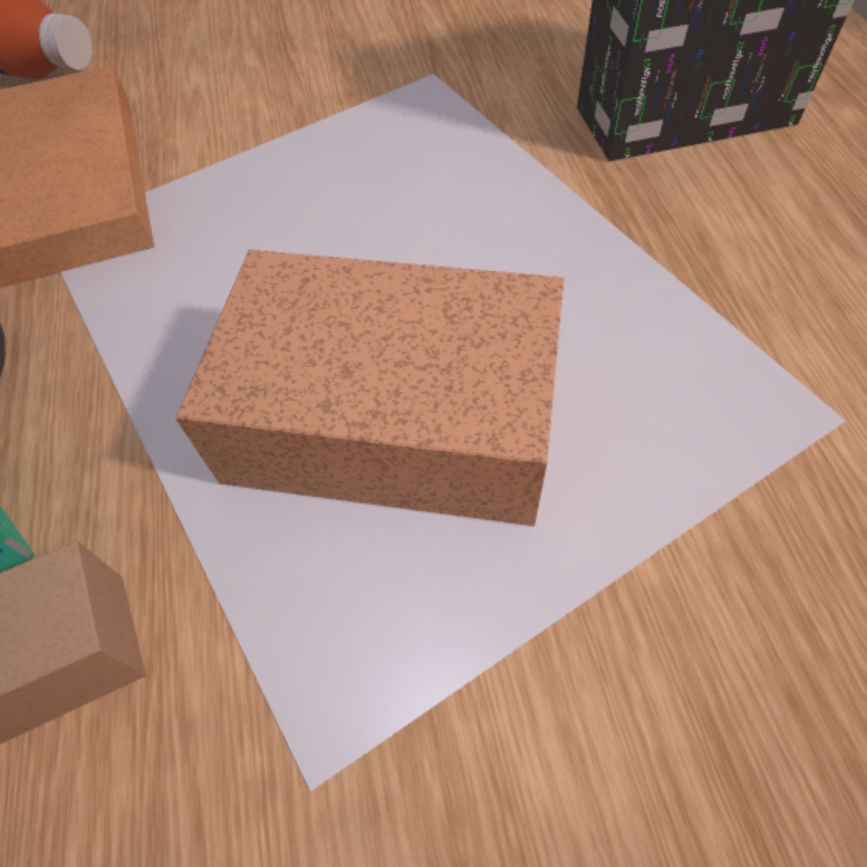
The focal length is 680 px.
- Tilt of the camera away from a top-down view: 32°
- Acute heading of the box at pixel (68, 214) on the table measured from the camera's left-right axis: 71°
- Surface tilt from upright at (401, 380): 90°
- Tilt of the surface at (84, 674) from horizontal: 90°
